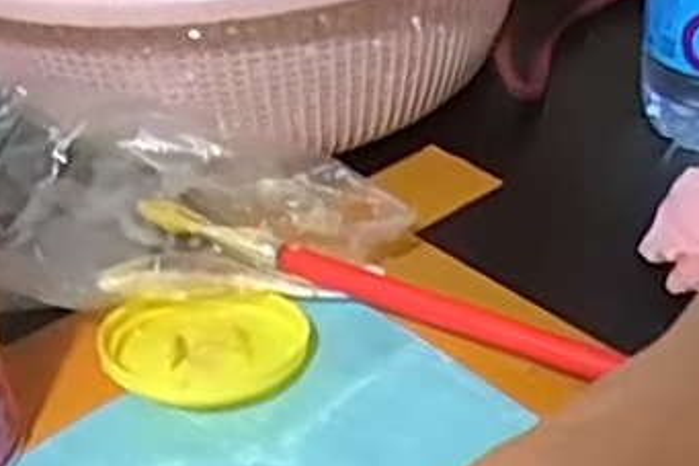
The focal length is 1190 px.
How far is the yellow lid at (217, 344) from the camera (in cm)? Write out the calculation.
Opposite edges: (98, 357), (314, 341)
Real size ≈ 7.1 cm
Apparent size = √((314 - 98)² + (357 - 341)²) = 217 px
Depth = focal length × real size / apparent size = 1190 × 7.1 / 217 = 38.9 cm
